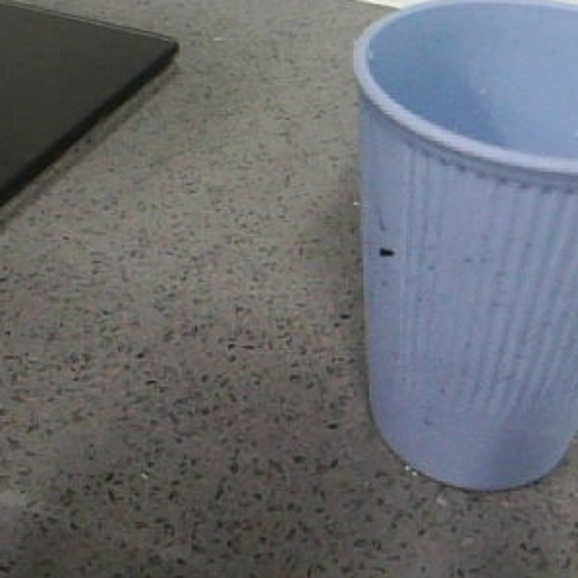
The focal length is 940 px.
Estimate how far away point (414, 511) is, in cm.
24.0
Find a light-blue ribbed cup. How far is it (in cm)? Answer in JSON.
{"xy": [544, 138], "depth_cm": 24.6}
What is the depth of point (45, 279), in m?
0.31
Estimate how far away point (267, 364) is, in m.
0.28
